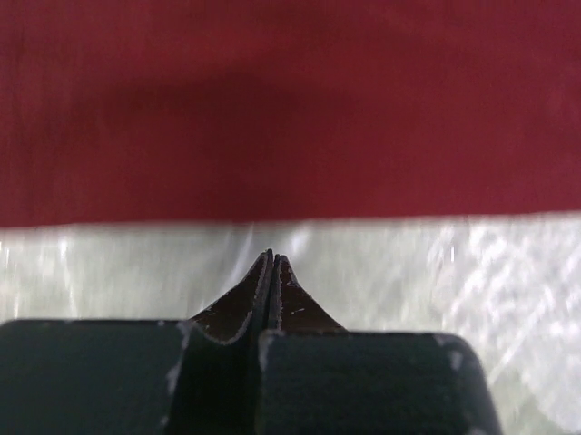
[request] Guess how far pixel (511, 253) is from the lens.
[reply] 27.3 cm.
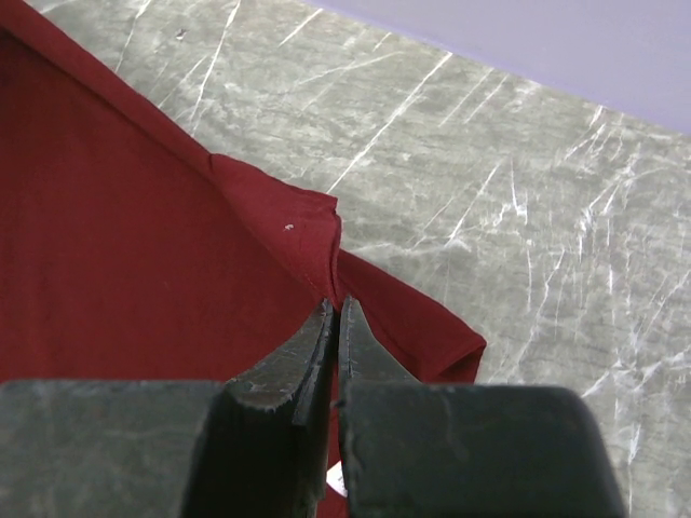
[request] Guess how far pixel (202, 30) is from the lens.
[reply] 45.4 cm.
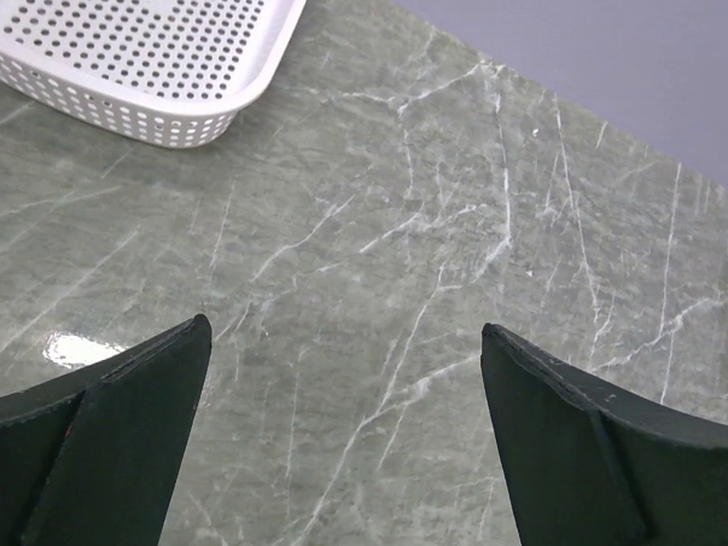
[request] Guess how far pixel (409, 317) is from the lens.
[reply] 42.8 cm.
